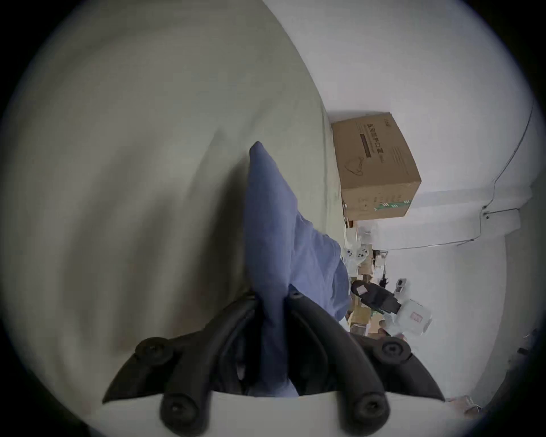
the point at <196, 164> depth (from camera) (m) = 0.093
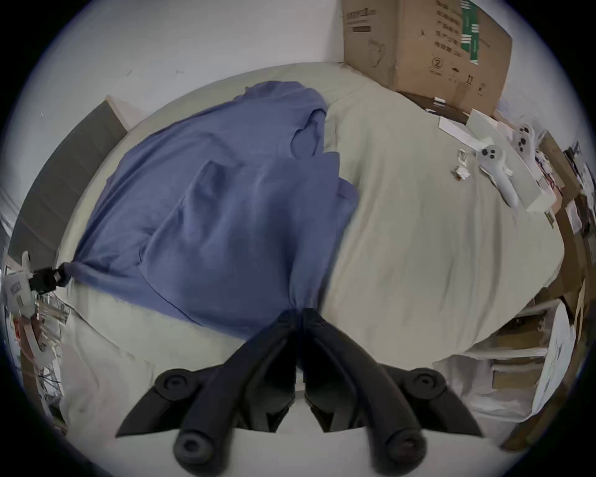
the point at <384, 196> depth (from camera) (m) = 0.169
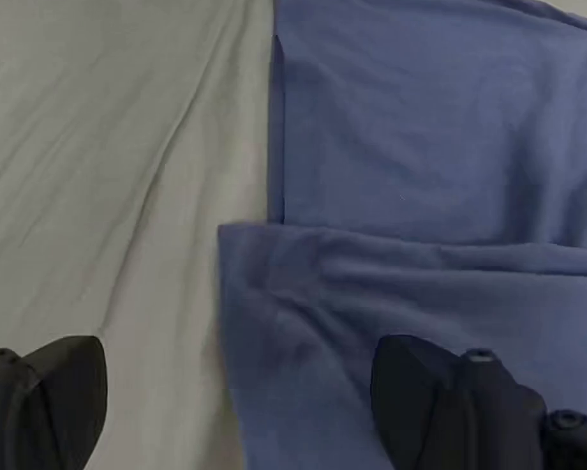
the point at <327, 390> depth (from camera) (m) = 0.147
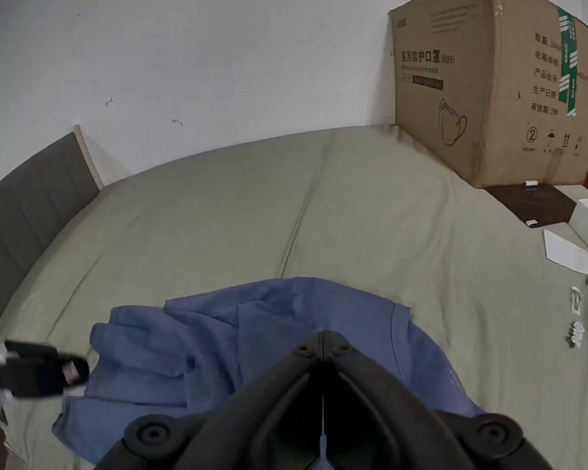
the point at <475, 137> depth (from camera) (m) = 0.411
